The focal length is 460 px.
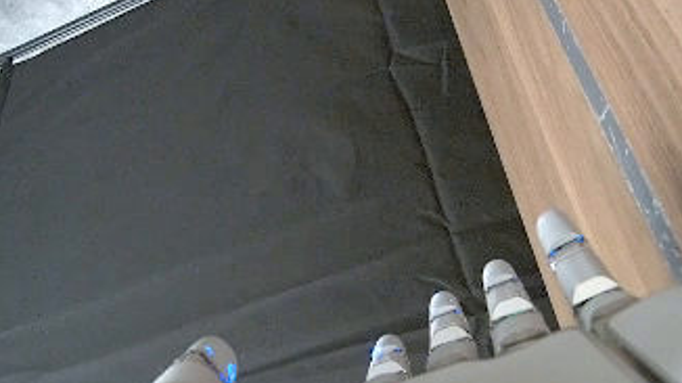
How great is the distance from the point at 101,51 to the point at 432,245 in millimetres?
777

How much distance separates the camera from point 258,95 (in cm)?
79.1

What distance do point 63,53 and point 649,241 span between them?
110.3 cm

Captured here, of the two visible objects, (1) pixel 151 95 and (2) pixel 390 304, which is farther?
(1) pixel 151 95

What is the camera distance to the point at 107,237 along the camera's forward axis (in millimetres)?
726

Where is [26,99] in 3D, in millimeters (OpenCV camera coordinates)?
(-607, -157, 977)

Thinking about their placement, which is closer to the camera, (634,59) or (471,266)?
(634,59)

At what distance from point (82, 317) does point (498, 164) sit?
602 millimetres

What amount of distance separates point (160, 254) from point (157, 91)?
0.314m

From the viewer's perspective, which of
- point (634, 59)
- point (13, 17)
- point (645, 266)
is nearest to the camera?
point (634, 59)

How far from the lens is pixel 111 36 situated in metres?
1.000

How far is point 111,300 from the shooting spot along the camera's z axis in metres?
0.662

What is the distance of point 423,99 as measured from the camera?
0.694 meters

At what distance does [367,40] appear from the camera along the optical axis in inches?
30.89

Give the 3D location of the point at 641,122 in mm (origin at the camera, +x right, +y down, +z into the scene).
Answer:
(142, -29, 214)

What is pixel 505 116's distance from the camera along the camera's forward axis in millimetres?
488

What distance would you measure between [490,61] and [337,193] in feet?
0.838

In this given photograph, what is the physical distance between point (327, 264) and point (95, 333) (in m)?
0.331

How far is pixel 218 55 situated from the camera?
2.851 ft

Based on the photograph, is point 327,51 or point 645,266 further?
point 327,51

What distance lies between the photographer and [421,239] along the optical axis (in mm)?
580

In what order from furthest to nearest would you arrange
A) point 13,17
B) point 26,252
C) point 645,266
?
point 13,17 > point 26,252 > point 645,266

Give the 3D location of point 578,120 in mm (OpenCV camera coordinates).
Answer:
(151, -40, 292)
